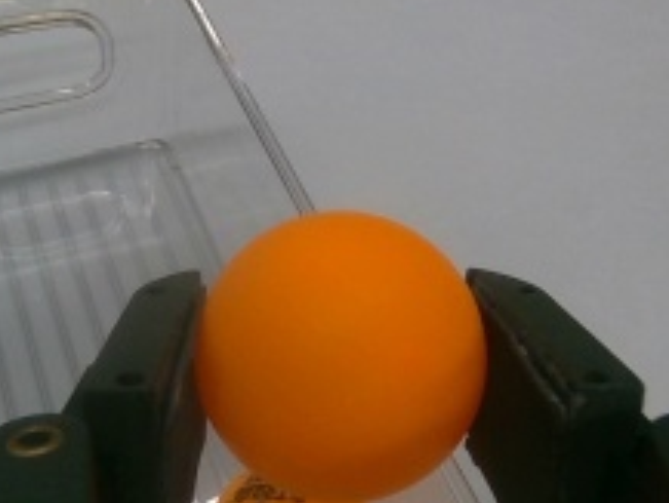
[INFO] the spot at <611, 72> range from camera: 333 millimeters
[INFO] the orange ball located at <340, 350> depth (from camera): 69 millimeters
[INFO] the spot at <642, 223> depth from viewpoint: 280 millimeters
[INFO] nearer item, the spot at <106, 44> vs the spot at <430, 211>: the spot at <106, 44>
